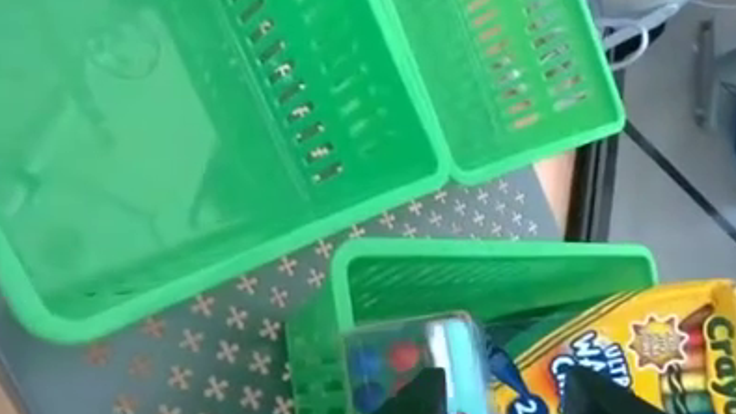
Laterally, the green-teal box seen at (403,355) lies away from the gripper tips by 2.0 centimeters left.
Along the gripper's pointing direction, the green-teal box seen at (403,355) lies ahead of the fingertips by 2.7 centimeters.
